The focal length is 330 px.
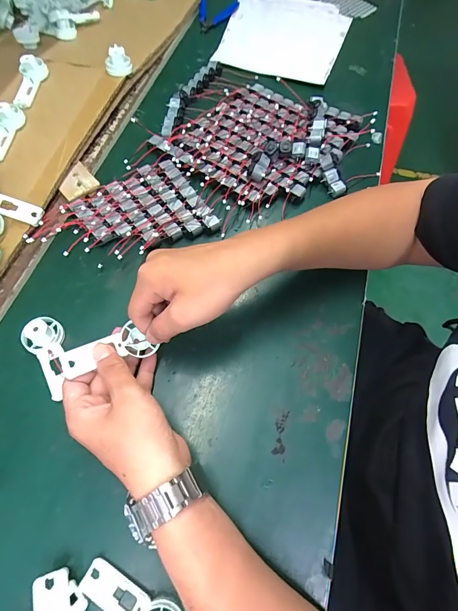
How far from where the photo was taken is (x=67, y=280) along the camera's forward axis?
1.294 ft

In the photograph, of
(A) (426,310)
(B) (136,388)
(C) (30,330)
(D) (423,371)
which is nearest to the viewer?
(B) (136,388)

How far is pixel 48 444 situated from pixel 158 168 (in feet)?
1.186

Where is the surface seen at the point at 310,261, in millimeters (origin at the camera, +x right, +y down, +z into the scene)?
(84, -46, 339)

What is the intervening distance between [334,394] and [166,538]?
208mm

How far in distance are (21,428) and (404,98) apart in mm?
1205

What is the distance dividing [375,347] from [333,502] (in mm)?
262

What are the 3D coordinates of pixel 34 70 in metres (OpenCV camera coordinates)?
(-0.297, -0.359, 0.498)

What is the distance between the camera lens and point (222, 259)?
277 millimetres

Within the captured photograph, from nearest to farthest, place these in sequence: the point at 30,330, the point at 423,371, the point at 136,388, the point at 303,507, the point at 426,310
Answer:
the point at 136,388, the point at 303,507, the point at 30,330, the point at 423,371, the point at 426,310

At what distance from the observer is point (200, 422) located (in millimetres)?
340

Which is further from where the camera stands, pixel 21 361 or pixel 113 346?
pixel 21 361

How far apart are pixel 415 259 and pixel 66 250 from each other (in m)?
0.415

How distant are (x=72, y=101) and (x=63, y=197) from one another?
16.5cm

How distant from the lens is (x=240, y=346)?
0.375 metres

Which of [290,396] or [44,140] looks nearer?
[290,396]

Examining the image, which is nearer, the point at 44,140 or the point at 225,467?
the point at 225,467

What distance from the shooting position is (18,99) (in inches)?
19.19

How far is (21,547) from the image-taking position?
0.297 m

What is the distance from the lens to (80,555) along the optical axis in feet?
0.974

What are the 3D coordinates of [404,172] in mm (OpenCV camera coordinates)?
(834, -633, 1549)

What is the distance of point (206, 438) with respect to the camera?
335mm

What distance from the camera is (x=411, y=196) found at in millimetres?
362
